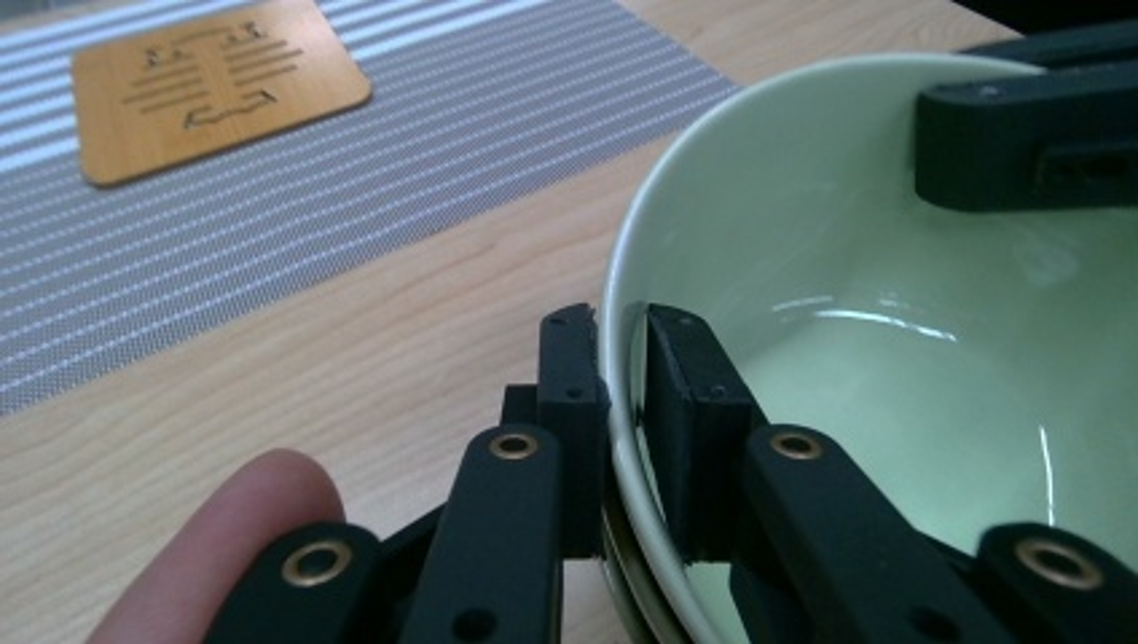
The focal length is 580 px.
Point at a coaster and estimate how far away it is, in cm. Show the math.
Location: (213, 84)
Edge pixels: (78, 123), (336, 40)
Apparent span = √((336 - 78)² + (123 - 40)²) = 271 px
Physical span ≈ 13.7 cm
Depth = focal length × physical span / apparent span = 580 × 13.7 / 271 = 29.3 cm
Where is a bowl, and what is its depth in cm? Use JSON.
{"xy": [911, 374], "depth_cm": 16.5}
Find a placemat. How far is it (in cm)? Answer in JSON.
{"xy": [334, 202], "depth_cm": 25.9}
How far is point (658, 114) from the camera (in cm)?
29.3
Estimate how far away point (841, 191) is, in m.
0.132
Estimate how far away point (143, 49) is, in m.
0.334
